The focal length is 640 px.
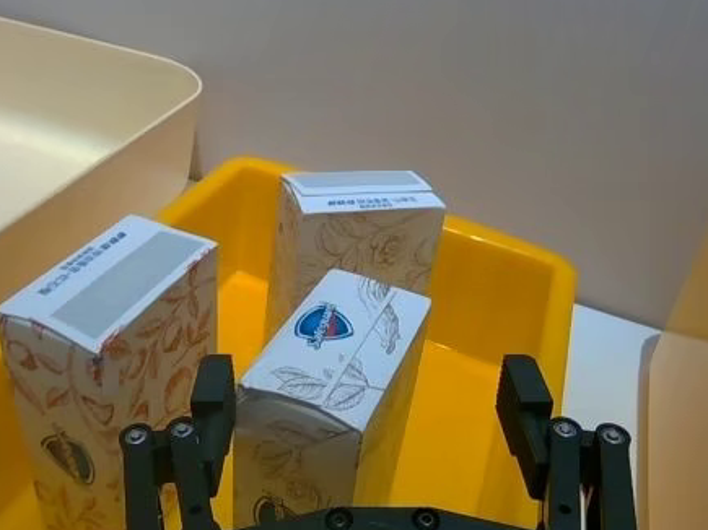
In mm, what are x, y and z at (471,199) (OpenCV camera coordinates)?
(73, -41, 400)

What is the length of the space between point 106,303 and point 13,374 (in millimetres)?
35

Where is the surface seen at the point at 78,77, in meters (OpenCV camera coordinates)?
(-0.188, -0.129, 0.426)

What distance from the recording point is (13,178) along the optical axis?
40.8 centimetres

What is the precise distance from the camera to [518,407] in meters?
0.157

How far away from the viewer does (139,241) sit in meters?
0.199

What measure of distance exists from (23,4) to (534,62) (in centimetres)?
34.7

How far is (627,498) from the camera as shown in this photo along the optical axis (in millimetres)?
136

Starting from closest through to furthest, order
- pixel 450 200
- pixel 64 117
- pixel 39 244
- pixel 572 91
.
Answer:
pixel 39 244, pixel 572 91, pixel 450 200, pixel 64 117

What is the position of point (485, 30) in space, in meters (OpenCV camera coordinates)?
(0.071, -0.128, 0.346)

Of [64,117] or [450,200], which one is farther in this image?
[64,117]

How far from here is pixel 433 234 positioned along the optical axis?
0.259m

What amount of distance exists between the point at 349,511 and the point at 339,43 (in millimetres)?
309

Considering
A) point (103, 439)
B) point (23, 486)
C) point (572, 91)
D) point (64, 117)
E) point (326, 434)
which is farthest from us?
point (64, 117)

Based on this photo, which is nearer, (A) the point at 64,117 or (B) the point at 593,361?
(B) the point at 593,361

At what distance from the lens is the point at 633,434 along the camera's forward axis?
0.320m

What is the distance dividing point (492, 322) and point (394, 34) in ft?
0.563

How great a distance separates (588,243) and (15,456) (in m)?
0.322

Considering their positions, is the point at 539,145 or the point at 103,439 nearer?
the point at 103,439

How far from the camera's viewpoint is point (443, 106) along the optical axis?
1.230 ft

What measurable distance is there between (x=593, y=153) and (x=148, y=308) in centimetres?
27.8

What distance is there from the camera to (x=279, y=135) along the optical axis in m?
0.420

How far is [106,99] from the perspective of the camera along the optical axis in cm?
42.8
